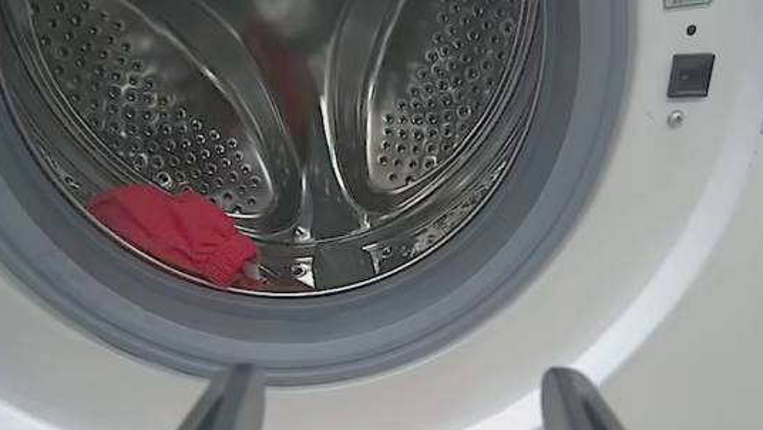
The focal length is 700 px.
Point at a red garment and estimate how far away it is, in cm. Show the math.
Position in the image: (178, 225)
Edge pixels: (109, 190), (246, 262)
Apparent span = √((246 − 109)² + (262 − 190)²) = 155 px
Real span ≈ 9.0 cm
Depth = focal length × real span / apparent span = 700 × 9.0 / 155 = 40.6 cm
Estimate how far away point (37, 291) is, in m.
0.33
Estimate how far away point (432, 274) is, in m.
0.39
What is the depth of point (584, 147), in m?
0.33
